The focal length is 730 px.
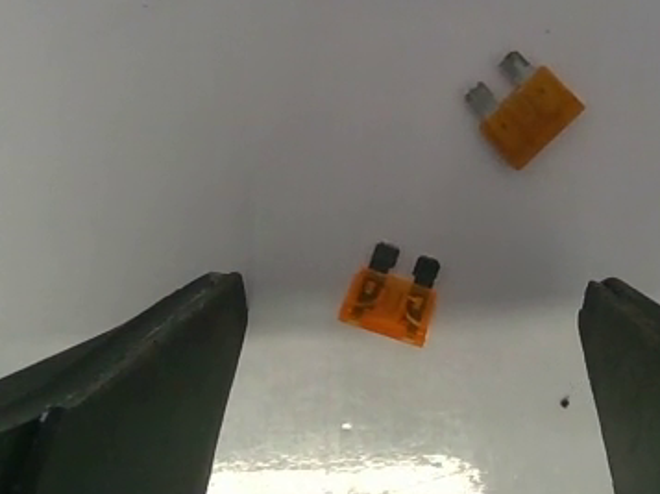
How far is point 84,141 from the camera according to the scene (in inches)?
5.94

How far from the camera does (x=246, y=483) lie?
0.171m

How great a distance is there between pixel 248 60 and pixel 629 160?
81mm

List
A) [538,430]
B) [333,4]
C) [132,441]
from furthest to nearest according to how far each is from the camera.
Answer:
[538,430]
[333,4]
[132,441]

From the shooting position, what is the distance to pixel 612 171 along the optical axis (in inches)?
5.77

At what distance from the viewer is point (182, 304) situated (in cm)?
12.6

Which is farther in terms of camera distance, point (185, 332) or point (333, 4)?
point (333, 4)

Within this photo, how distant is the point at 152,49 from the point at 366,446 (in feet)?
0.316

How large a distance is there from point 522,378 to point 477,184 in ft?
0.150

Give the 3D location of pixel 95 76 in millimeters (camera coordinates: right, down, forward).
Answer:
(-46, -33, 147)

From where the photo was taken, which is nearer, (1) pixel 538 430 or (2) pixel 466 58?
(2) pixel 466 58

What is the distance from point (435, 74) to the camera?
0.143m

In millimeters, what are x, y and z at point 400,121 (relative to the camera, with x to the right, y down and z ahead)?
(14, -26, 146)

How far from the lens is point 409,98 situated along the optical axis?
0.145 m

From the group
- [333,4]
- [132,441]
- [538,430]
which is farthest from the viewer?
[538,430]

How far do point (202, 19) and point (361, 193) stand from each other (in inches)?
1.82

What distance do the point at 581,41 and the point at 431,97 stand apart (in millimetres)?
32

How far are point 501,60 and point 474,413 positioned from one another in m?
0.078

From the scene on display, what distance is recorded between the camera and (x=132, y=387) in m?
0.099

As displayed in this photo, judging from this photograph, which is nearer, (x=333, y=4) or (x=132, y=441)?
(x=132, y=441)

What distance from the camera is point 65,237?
15.7 centimetres

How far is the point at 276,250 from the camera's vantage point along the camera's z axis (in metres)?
0.155

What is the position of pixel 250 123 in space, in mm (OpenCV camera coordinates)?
(-16, -25, 148)
